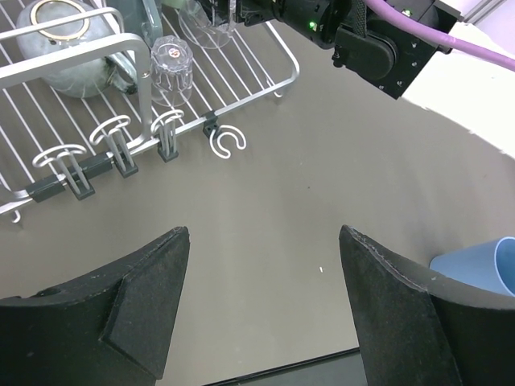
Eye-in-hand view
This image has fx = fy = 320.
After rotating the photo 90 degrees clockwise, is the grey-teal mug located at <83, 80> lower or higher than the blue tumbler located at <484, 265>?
higher
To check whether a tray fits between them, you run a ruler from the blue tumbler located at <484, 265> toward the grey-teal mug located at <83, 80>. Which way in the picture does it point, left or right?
left
